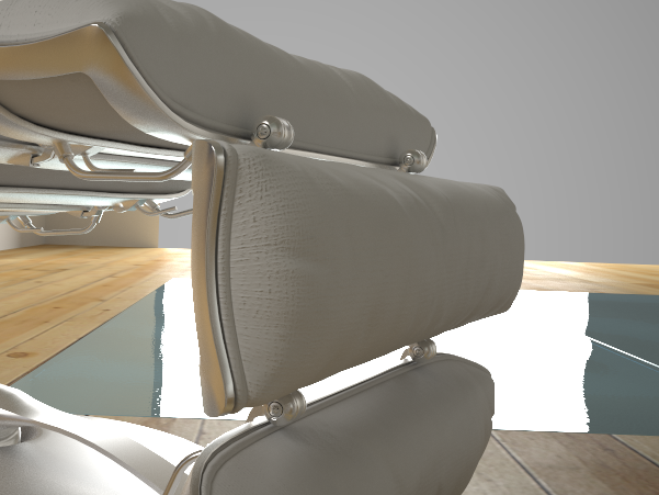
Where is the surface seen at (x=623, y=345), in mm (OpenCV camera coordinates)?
(639, 211, 2186)

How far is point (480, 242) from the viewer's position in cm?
72

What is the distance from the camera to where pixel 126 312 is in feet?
7.96

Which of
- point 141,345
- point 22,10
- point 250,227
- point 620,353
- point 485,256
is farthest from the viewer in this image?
point 620,353

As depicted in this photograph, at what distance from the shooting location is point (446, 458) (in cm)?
75

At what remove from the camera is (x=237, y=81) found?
566 mm

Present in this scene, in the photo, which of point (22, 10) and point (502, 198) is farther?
point (502, 198)

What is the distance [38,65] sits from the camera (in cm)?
47

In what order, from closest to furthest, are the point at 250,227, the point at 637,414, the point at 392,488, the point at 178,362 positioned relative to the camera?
the point at 250,227, the point at 392,488, the point at 637,414, the point at 178,362

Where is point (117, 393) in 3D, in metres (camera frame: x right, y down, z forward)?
(-0.30, 0.21, 1.38)

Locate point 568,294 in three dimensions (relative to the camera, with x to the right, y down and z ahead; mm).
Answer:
(858, 167, 3586)

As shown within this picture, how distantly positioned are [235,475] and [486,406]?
0.42 metres

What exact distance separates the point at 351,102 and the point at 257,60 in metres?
0.16

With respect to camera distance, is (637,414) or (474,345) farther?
(474,345)

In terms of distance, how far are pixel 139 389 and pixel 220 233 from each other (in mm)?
1042

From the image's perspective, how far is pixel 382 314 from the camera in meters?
0.51

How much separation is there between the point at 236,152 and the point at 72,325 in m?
1.79

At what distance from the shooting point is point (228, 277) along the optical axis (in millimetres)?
431

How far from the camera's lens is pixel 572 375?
1.73 m

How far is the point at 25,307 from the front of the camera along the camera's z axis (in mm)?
2435

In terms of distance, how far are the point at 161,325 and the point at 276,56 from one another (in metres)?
1.61

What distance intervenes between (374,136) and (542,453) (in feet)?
1.73

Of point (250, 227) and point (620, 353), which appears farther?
point (620, 353)
